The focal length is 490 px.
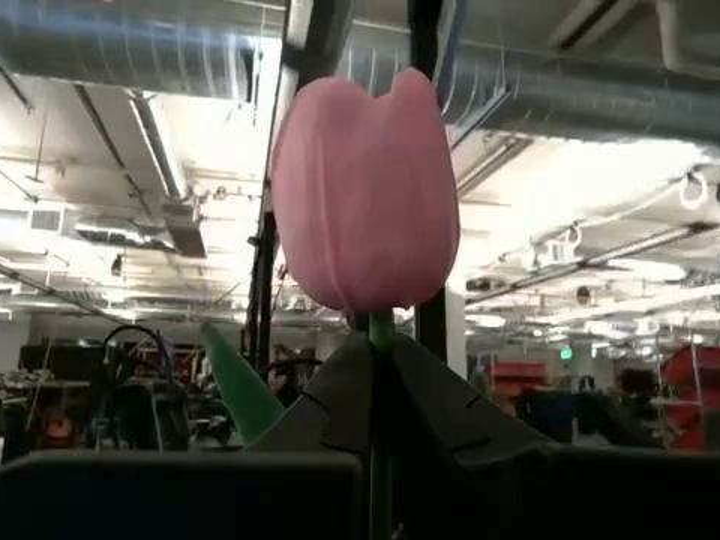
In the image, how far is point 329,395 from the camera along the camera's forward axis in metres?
0.073

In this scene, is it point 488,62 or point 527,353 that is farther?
point 527,353

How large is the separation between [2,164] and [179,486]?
4.924 m

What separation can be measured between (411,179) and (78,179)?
4862 mm

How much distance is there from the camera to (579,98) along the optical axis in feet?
9.028

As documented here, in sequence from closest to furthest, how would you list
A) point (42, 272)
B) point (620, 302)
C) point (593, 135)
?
point (593, 135)
point (42, 272)
point (620, 302)

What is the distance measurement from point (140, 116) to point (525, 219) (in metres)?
3.718

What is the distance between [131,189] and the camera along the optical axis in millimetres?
4388

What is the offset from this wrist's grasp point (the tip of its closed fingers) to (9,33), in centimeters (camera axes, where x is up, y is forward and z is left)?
(111.0, 203.3, 161.9)

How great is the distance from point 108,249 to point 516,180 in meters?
4.239

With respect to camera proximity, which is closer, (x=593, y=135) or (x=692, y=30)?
(x=692, y=30)

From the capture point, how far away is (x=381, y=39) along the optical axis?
2.430 metres

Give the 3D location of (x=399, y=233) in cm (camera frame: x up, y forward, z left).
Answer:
(0.7, 9.3, -0.7)

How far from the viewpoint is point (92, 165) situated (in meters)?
3.992

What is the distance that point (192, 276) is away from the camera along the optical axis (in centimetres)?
542.0

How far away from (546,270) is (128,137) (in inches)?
176.45

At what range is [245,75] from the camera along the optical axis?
244.6 cm

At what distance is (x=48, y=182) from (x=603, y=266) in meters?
5.750

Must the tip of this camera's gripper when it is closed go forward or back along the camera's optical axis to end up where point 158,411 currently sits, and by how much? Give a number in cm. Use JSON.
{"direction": "forward", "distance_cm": 46.7}

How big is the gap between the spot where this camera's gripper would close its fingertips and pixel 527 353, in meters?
5.788

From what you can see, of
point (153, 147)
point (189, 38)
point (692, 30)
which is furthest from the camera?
point (153, 147)

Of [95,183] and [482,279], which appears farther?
[482,279]

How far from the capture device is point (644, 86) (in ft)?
9.143

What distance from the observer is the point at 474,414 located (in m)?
0.069

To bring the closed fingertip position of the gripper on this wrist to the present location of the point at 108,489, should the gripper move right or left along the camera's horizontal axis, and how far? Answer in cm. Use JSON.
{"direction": "left", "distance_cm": 2.2}

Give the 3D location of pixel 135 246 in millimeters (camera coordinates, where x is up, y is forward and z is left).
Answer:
(249, 5064, 2398)

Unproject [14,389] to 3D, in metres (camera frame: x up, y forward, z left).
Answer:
(-1.145, 4.447, 3.319)
